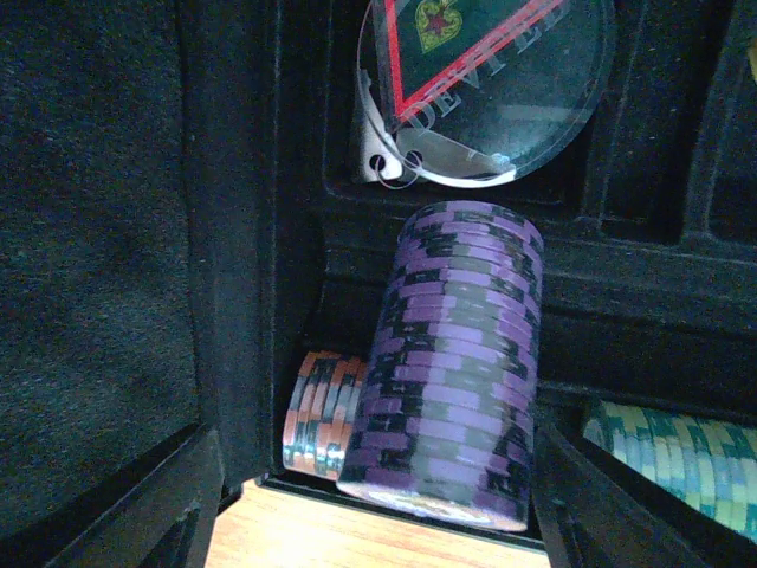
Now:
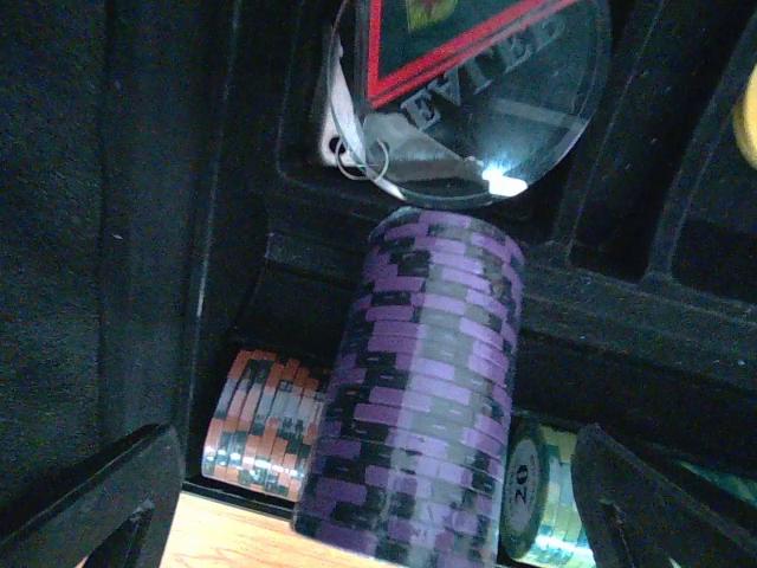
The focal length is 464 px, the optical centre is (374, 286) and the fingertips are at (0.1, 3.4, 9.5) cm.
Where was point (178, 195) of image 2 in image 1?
[246, 218]
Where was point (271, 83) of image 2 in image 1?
[313, 117]
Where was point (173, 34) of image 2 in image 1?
[230, 90]
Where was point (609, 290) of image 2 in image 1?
[650, 257]
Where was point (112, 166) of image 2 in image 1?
[194, 202]
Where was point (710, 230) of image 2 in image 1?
[752, 185]
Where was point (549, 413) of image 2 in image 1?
[613, 389]
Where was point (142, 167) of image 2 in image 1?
[217, 199]
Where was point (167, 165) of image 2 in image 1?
[236, 195]
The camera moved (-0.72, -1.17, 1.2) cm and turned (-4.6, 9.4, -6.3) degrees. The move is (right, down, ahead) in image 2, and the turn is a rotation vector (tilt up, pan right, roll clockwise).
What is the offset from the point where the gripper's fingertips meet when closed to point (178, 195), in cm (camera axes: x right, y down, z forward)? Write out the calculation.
Match in image 1: (246, 218)
Lens distortion: small
Corrected for the turn = (246, 218) rotated by (4.6, -9.4, 6.3) degrees = (168, 155)
Parallax in y = 155 - 195 = -40 px
Pixels from centre = 155 - 286 = -131 px
Depth = (focal length × move down - pixels from centre × move ahead) / parallax = (464 × (-1.17) - (-131) × 1.2) / (-40) = (-542.88 - (-157.2)) / (-40) = -385.68 / (-40) = 9.6 cm
Right of the camera = (x - centre x) × depth / focal length = (178 - 374) × 9.6 / 464 = -4.1 cm
Down from the camera = (y - centre y) × depth / focal length = (195 - 286) × 9.6 / 464 = -1.9 cm
From the fingertips = (right, down, depth) - fingertips = (-4.1, -1.9, 9.6) - (0.1, 3.4, 9.5) = (-4.2, -5.3, 0.1) cm
Between the fingers? no
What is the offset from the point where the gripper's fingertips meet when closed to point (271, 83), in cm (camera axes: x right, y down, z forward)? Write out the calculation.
Match in image 1: (313, 117)
Lens distortion: small
Corrected for the turn = (313, 117) rotated by (4.6, -9.4, 6.3) degrees = (252, 56)
Parallax in y = 56 - 83 = -27 px
Pixels from centre = 56 - 286 = -230 px
Depth = (focal length × move down - pixels from centre × move ahead) / parallax = (464 × (-1.17) - (-230) × 1.2) / (-27) = (-542.88 - (-276)) / (-27) = -266.88 / (-27) = 9.9 cm
Right of the camera = (x - centre x) × depth / focal length = (271 - 374) × 9.9 / 464 = -2.2 cm
Down from the camera = (y - centre y) × depth / focal length = (83 - 286) × 9.9 / 464 = -4.3 cm
From the fingertips = (right, down, depth) - fingertips = (-2.2, -4.3, 9.9) - (0.1, 3.4, 9.5) = (-2.3, -7.7, 0.4) cm
Between the fingers? no
